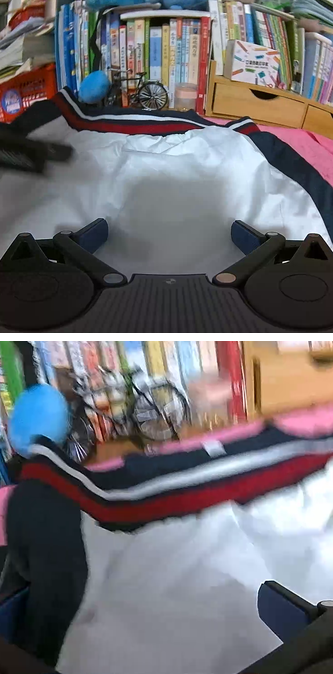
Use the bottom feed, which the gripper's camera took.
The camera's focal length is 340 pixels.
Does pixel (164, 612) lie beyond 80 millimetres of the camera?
yes
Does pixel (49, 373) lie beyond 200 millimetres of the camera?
yes
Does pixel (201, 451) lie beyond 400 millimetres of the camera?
no
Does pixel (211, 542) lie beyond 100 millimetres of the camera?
yes
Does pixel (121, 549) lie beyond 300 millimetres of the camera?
no
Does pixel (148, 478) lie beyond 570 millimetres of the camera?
no
